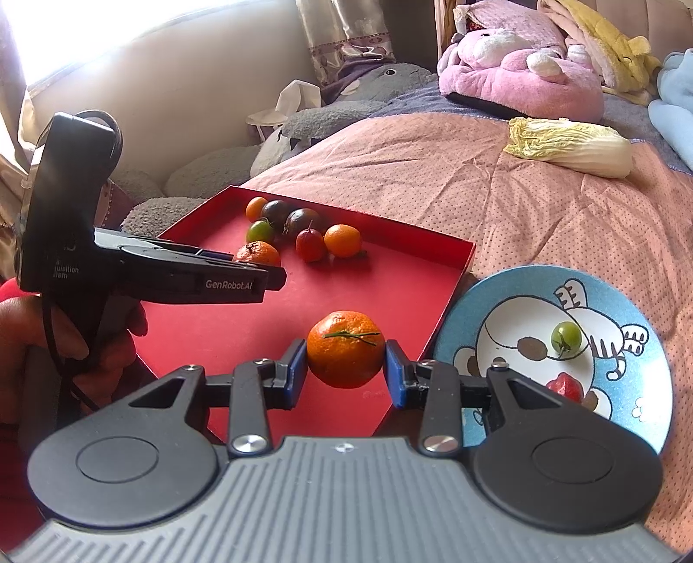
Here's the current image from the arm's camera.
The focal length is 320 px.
- Can you tell me whether point 505,298 or point 249,503 is closer to the camera?
- Closer: point 249,503
- distance camera point 551,408
(Unit: cm)
- That's 6.1 cm.
- Estimate how far point 505,298 lies from point 509,202 in the physical scene. (Unit: cm)
- Roughly 16.1 cm.
